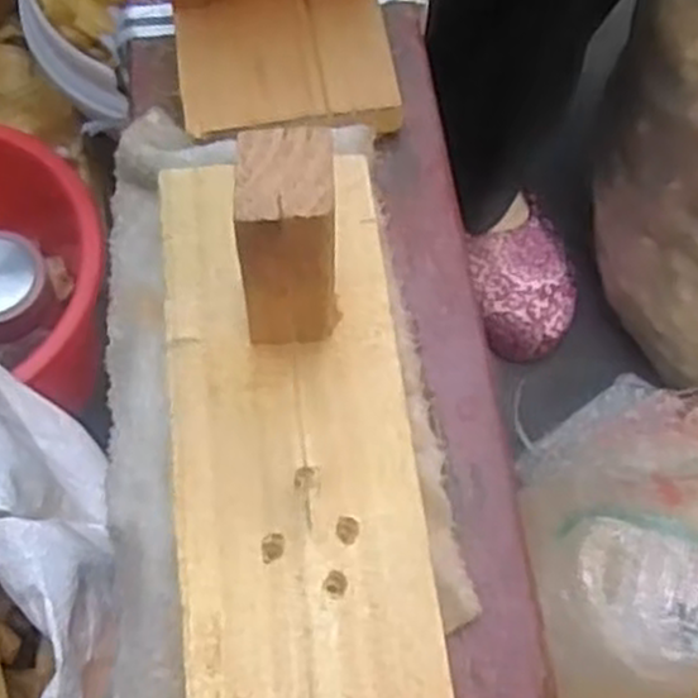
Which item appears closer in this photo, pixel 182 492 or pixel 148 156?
pixel 182 492

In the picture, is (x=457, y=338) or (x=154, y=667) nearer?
(x=154, y=667)

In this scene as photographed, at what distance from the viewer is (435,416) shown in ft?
1.106

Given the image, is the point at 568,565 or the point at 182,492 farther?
the point at 568,565

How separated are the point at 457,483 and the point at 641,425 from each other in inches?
12.19

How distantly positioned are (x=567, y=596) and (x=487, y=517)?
0.390 ft

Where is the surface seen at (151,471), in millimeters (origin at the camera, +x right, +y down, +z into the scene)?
(-63, 39, 315)

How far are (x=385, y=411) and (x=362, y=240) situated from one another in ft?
0.194

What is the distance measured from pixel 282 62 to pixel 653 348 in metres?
0.494

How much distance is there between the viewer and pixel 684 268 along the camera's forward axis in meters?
0.714

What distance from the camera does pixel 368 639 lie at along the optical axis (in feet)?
0.910

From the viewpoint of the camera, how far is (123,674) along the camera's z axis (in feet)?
0.976

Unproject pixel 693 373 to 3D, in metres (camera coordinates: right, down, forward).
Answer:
(0.244, 0.017, 0.748)

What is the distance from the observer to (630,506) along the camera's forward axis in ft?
1.459

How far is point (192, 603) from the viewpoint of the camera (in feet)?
0.914

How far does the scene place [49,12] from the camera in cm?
61.1

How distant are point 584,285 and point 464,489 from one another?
56.1 centimetres

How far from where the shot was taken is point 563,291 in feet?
2.662

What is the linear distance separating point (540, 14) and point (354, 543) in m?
0.439

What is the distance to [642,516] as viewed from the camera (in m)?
0.439

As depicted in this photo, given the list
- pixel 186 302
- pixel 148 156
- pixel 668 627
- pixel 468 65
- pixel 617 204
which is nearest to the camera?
pixel 186 302

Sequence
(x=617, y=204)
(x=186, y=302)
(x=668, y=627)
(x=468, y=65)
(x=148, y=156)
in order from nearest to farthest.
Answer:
1. (x=186, y=302)
2. (x=148, y=156)
3. (x=668, y=627)
4. (x=468, y=65)
5. (x=617, y=204)

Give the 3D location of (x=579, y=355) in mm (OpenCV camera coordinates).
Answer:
(184, 5, 834)
